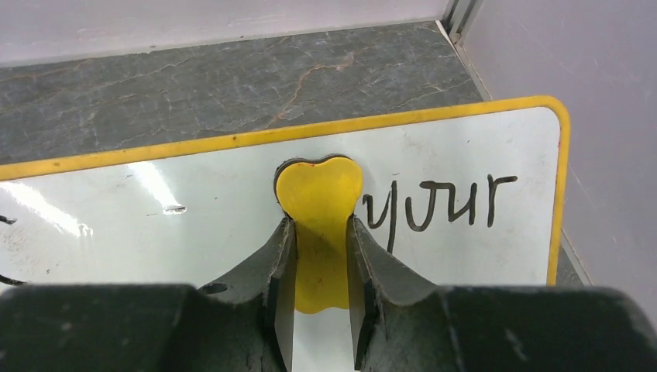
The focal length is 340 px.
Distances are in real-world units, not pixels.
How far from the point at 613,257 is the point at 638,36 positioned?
18.8cm

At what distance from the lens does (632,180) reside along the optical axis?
279mm

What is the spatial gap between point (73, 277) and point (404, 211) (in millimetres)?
147

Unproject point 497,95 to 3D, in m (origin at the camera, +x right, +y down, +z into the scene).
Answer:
(0.215, -0.115, 0.419)

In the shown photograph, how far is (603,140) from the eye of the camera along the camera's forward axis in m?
0.30

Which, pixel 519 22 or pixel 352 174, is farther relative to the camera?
pixel 519 22

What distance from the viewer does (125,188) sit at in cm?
13.7

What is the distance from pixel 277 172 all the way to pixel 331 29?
1.128 ft

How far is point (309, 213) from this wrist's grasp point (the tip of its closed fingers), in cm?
1.4

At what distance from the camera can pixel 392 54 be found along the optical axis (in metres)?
0.40

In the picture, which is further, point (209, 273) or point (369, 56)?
point (369, 56)

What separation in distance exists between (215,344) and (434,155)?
0.14 metres

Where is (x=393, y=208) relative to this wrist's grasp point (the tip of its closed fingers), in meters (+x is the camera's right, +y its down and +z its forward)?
(0.034, -0.007, 0.014)

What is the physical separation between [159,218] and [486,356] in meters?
0.14

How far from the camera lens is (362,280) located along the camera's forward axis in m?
0.09

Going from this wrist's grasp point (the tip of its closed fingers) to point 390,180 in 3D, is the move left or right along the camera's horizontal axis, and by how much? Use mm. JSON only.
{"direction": "right", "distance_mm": 32}

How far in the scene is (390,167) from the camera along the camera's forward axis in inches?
6.26

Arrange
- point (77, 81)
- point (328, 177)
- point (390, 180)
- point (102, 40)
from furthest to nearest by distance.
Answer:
1. point (102, 40)
2. point (77, 81)
3. point (390, 180)
4. point (328, 177)

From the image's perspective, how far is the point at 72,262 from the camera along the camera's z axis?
136 millimetres

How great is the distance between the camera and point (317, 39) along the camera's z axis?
409mm

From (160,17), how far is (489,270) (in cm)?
41.8

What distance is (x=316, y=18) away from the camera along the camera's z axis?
0.42 meters

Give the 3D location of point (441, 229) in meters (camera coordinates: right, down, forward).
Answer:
(0.058, 0.022, 0.171)

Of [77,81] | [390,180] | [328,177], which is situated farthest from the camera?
[77,81]

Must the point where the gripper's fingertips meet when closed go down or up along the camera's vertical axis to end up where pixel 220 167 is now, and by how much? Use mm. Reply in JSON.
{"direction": "up", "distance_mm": 25}

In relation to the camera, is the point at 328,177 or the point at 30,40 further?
the point at 30,40

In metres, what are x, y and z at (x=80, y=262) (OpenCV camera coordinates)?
(-0.102, 0.031, 0.137)
